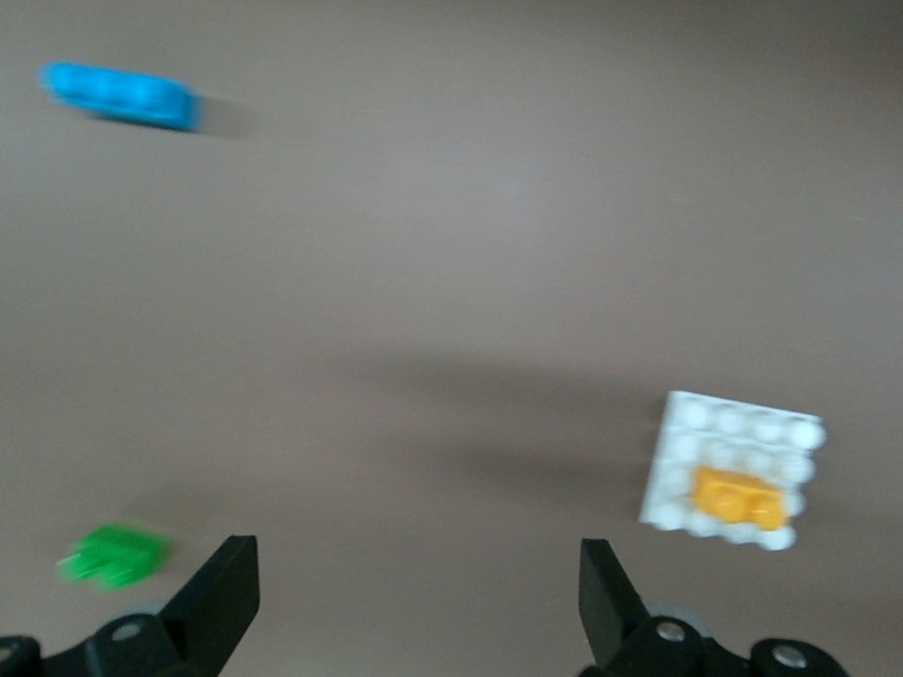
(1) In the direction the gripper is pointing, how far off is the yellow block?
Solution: 26.9cm
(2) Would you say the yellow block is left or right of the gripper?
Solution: right
